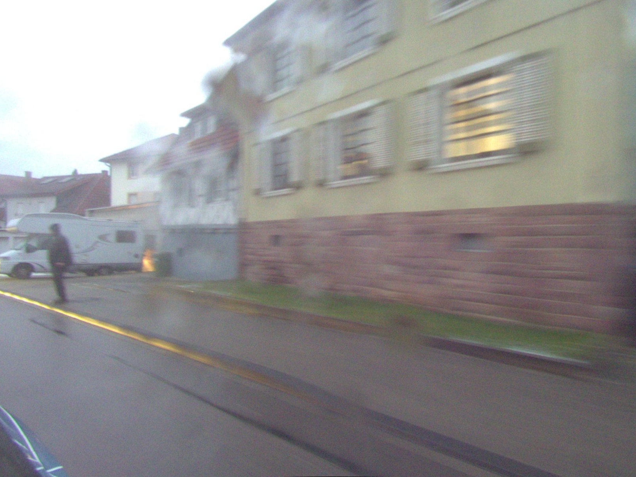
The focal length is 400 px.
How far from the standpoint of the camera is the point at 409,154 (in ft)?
25.7

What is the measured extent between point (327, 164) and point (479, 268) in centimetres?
455

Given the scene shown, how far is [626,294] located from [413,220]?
3.59 m

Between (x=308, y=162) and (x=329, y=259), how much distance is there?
2.59 metres

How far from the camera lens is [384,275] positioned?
8.28m

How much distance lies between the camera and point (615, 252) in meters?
5.15

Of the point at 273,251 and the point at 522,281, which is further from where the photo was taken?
the point at 273,251

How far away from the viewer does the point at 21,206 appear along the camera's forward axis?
146ft

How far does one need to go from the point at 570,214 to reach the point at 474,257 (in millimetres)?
1623

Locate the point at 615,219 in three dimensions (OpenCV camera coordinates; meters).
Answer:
(4.01, -0.25, 5.16)

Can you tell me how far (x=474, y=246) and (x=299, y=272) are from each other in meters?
4.94

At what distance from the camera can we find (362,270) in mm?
8757

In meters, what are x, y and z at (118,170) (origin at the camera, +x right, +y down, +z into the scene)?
(-19.52, -6.49, 39.94)

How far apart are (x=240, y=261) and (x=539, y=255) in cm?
901

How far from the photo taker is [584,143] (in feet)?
18.0

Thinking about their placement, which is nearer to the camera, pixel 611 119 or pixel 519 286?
pixel 611 119

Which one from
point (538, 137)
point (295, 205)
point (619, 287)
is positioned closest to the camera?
point (619, 287)

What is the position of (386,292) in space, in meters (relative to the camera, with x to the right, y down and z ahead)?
(1.44, 1.10, 8.21)

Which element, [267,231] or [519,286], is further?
[267,231]

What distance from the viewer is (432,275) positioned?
739cm

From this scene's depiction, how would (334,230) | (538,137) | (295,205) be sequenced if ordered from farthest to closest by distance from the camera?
1. (295,205)
2. (334,230)
3. (538,137)

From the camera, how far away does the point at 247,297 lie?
8981 millimetres

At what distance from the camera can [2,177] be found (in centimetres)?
5557
